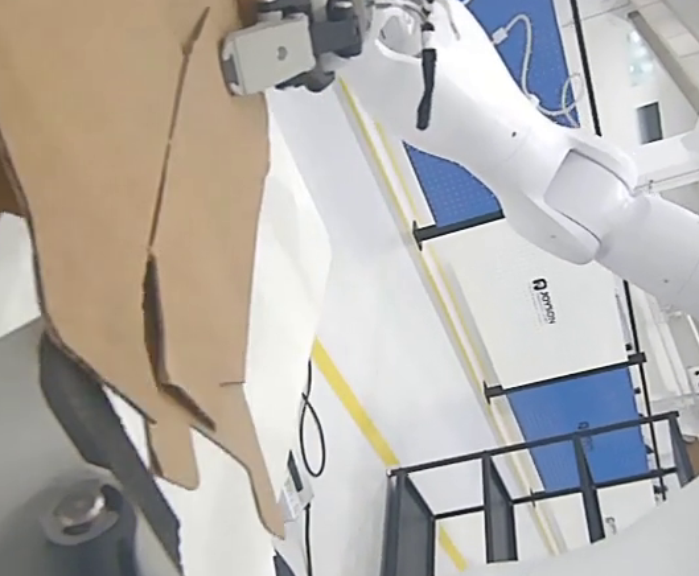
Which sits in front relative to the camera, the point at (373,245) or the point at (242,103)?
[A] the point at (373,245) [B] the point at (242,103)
[B]
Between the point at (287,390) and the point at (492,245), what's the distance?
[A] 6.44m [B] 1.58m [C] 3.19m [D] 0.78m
[C]
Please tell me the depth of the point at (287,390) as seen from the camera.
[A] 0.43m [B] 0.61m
[B]
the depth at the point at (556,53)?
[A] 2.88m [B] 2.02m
[A]
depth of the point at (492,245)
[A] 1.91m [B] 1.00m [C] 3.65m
[C]
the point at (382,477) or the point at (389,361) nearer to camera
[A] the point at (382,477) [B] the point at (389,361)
[A]
